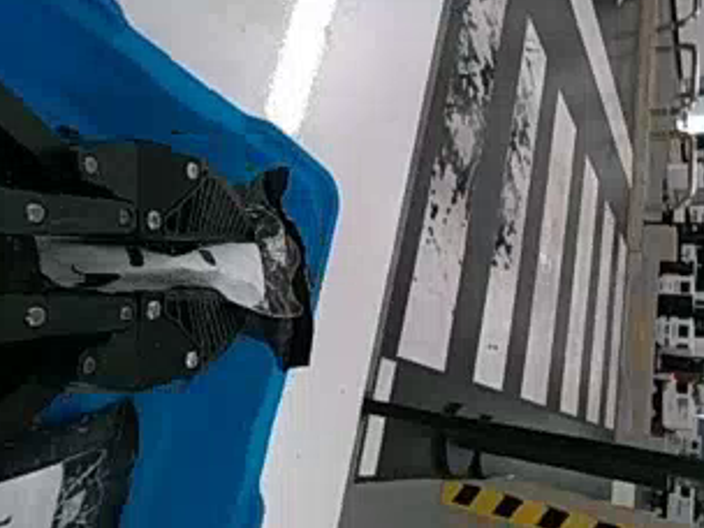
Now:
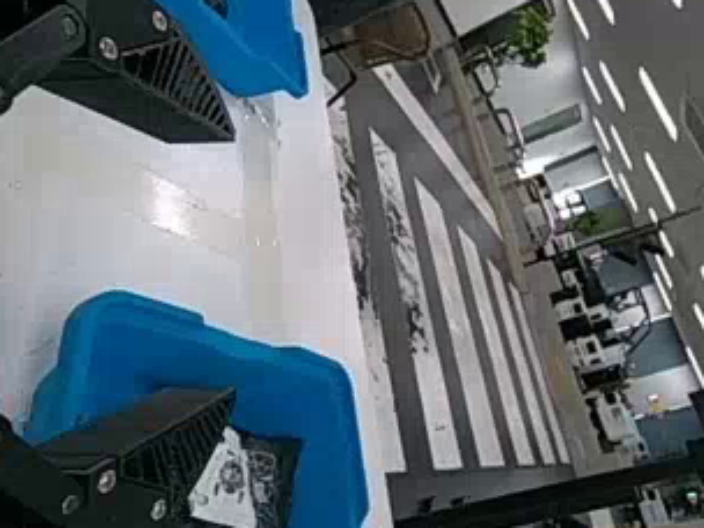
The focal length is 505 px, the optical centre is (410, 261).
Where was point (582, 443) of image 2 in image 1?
[633, 417]
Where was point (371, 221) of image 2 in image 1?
[495, 117]
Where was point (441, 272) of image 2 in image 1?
[551, 198]
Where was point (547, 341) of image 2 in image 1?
[638, 308]
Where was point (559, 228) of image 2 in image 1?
[699, 197]
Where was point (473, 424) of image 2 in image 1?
[528, 357]
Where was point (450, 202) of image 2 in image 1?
[588, 131]
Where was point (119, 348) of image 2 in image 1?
[11, 13]
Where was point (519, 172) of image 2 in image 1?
[680, 124]
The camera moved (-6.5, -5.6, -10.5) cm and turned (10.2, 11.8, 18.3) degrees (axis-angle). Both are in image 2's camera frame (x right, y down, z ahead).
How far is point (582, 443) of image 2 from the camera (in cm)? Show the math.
Same point in image 1: (633, 417)
Lens distortion: small
Without the rotation = (633, 417) rotated by (-10.2, -11.8, -18.3) degrees = (578, 442)
Shift in x = 578 − 582 = -4 px, too small to triangulate
Estimated depth ≈ 639.3 cm
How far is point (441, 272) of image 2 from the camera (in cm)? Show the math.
Same point in image 1: (551, 198)
Lens distortion: small
Without the rotation = (551, 198) rotated by (-10.2, -11.8, -18.3) degrees = (432, 264)
Shift in x = 432 − 441 = -9 px, too small to triangulate
Estimated depth ≈ 377.2 cm
